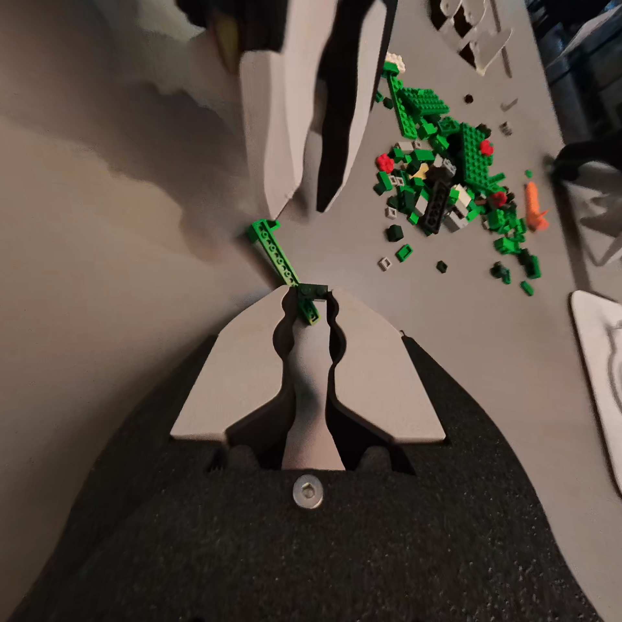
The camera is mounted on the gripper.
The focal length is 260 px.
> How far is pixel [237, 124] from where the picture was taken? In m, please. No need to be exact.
about 0.16 metres
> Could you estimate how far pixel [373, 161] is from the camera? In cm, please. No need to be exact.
about 21 centimetres
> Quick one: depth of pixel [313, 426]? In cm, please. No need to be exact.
about 14 centimetres
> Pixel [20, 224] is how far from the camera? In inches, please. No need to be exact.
about 4 inches
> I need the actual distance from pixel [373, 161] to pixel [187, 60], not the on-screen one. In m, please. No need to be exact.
about 0.14 metres
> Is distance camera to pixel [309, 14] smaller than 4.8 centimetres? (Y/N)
N
